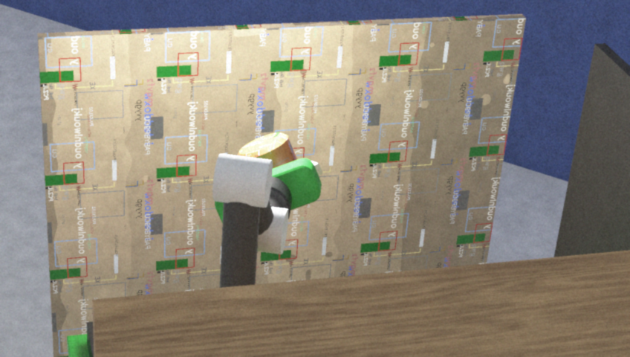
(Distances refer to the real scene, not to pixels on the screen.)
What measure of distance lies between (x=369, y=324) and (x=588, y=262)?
261 millimetres

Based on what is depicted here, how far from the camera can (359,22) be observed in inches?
93.25

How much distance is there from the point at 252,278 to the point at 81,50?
2.530ft

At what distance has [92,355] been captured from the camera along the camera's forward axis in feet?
6.67

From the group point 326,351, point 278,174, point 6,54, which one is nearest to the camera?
point 326,351

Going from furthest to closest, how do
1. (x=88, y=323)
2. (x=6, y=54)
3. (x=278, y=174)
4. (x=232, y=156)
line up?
(x=6, y=54), (x=88, y=323), (x=278, y=174), (x=232, y=156)

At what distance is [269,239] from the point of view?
1.67 m

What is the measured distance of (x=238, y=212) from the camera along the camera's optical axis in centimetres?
159.9

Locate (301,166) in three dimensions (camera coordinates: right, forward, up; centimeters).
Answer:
(-2.0, 179.3, 1.8)

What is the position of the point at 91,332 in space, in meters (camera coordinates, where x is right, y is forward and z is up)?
(-0.374, 2.083, -0.257)

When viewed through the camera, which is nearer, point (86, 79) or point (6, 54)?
point (86, 79)

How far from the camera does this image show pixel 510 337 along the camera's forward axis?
1.43m

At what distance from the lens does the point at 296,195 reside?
1.80 m

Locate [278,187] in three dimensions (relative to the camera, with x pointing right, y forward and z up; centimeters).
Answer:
(-5.2, 176.4, -1.2)

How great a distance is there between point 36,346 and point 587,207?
1722 millimetres

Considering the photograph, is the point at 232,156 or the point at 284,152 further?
the point at 284,152

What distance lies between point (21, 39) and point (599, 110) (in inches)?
133.24

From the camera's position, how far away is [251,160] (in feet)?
5.22

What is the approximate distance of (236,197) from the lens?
1585 millimetres

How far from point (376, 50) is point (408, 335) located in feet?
3.57

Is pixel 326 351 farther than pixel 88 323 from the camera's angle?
No

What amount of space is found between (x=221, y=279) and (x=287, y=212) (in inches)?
5.19

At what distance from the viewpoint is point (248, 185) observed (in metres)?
1.57
